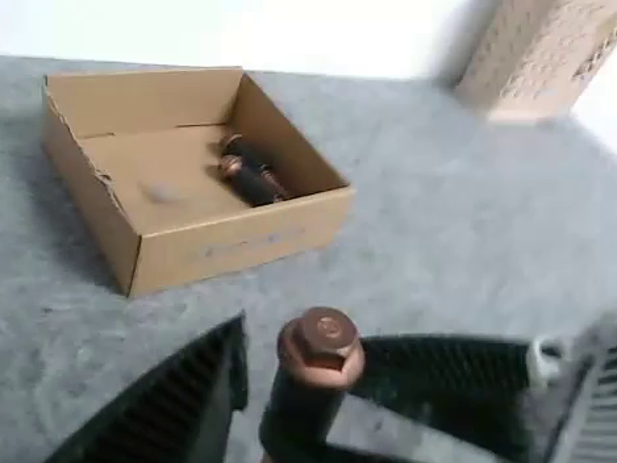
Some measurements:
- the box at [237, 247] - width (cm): 16.3
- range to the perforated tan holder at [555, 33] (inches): 23.5
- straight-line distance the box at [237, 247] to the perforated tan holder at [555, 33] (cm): 44.2
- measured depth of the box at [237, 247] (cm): 35.2
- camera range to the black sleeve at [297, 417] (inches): 4.9
